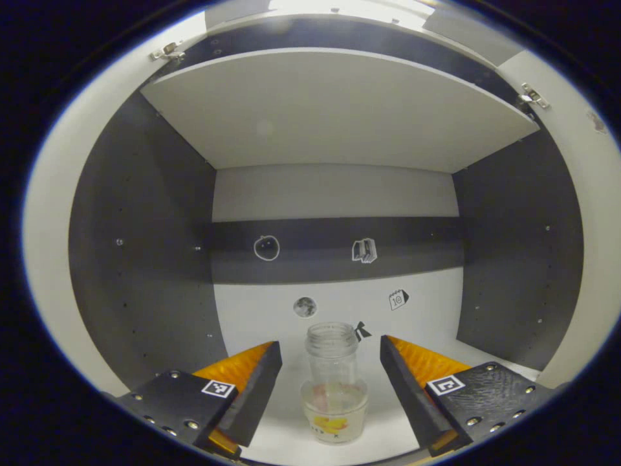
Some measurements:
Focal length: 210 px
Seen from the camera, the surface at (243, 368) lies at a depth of 4.0 inches.
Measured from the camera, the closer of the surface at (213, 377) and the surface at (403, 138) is the surface at (213, 377).
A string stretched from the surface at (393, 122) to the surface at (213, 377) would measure 13.8 inches.
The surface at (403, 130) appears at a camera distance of 9.6 inches.
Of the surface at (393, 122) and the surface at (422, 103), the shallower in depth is the surface at (422, 103).
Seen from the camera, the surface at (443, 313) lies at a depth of 14.0 inches.
